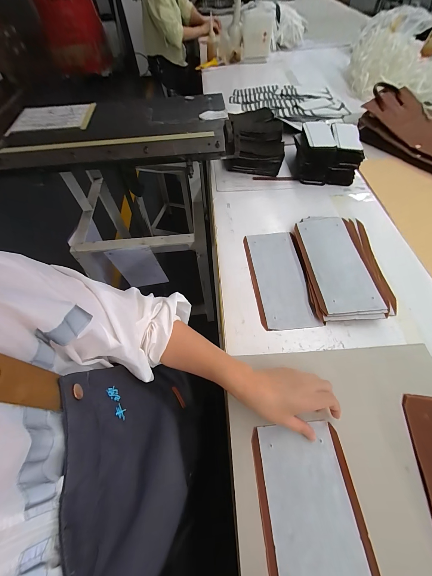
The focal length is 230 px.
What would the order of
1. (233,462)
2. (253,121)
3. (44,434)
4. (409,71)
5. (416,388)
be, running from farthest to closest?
(409,71) > (253,121) > (416,388) > (233,462) > (44,434)

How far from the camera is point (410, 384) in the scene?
0.378 meters

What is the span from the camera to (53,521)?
177mm

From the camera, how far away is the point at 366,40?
97.1cm

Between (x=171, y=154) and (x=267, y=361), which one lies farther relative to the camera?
(x=171, y=154)

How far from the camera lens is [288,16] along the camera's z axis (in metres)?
1.291

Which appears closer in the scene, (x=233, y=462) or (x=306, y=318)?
(x=233, y=462)

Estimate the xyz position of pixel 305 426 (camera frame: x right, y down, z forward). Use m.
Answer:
(0.131, 0.202, 0.333)

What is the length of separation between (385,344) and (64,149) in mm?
827

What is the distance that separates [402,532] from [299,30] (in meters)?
2.058

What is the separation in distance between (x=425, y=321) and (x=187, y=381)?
485 millimetres

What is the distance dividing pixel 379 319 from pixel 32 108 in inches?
42.52

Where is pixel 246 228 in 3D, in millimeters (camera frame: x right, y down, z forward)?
(76, -150, 580)

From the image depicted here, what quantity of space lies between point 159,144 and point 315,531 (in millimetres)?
777

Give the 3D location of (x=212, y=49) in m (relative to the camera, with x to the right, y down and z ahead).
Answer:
(-0.019, -1.301, 1.248)

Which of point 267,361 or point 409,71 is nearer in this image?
point 267,361

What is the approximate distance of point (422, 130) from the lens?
28.28 inches

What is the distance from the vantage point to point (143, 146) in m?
0.576

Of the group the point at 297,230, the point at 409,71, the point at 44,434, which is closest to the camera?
the point at 44,434

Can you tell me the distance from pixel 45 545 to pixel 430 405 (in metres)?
0.500

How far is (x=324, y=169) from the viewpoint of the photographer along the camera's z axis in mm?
645

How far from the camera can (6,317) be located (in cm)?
17.1

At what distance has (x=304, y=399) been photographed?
1.054ft
